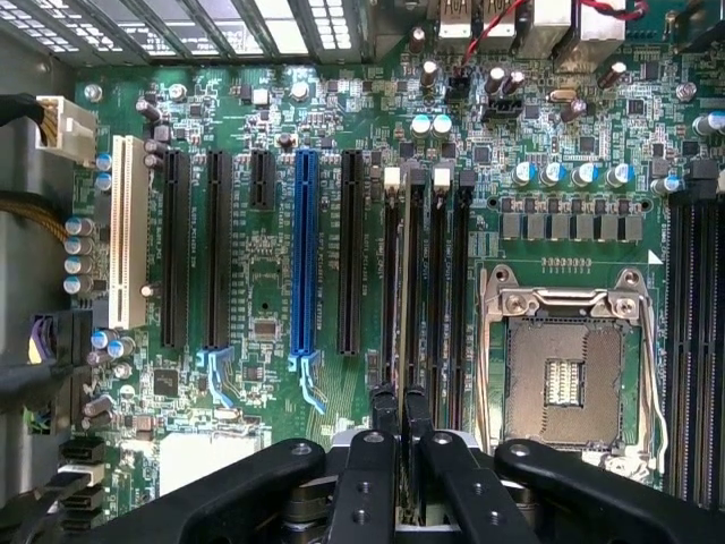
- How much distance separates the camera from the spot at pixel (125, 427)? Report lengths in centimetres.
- 21.1 centimetres
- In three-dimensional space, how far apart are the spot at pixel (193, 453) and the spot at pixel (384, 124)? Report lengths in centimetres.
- 17.4 centimetres
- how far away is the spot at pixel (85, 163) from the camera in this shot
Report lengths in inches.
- 8.1 inches
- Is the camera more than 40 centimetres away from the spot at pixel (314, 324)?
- no
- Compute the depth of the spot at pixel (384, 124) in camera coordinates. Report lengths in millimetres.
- 202 millimetres
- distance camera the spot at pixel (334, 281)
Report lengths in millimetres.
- 203 millimetres
